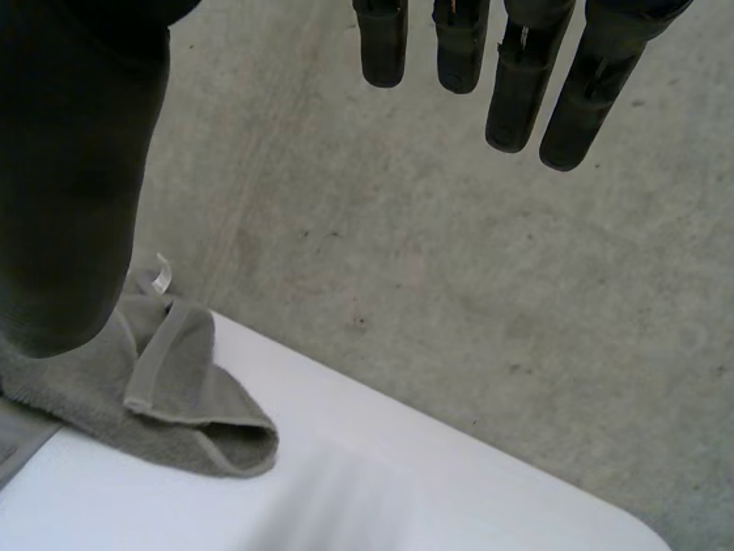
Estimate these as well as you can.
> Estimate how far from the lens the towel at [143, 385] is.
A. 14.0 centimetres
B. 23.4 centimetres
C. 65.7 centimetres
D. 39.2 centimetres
D.
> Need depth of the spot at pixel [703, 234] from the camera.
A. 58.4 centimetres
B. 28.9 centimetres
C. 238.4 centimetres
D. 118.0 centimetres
A.
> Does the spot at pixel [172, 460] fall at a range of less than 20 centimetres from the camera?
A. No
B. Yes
A.
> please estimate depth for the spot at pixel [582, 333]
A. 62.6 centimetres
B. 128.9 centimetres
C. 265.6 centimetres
A.
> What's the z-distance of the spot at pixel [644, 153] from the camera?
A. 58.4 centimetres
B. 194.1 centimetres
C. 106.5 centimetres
A.
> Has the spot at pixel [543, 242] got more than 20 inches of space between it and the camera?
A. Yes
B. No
A.
